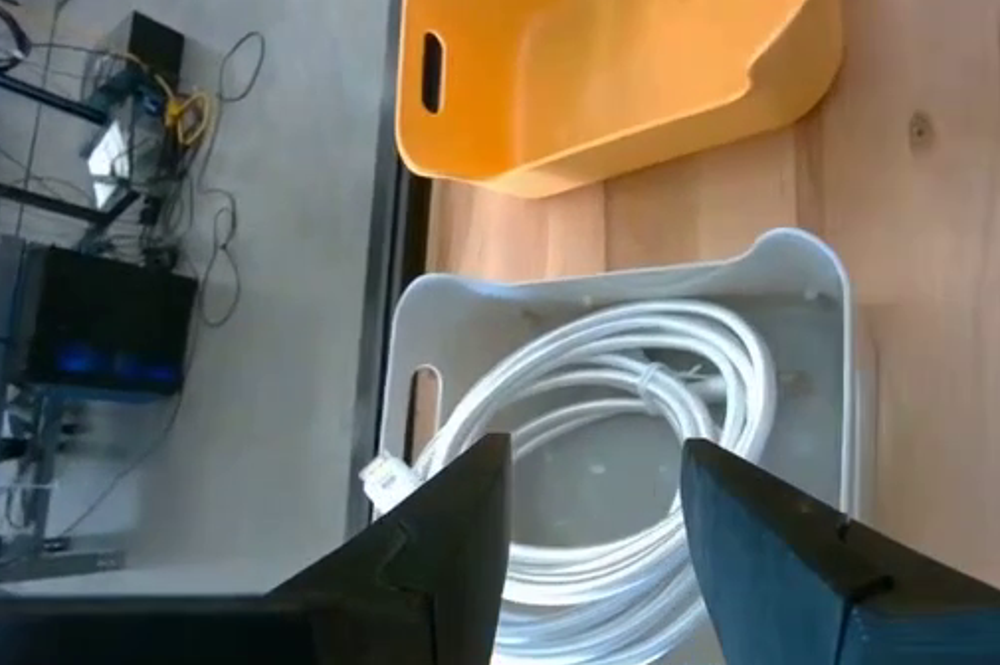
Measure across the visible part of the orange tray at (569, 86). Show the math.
Physical size ≈ 20.0 cm
Edge pixels: (399, 94), (822, 94)
Apparent size = 822 − 399 = 423 px
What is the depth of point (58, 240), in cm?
332.2
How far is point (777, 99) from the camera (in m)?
0.253
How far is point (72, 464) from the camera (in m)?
3.184
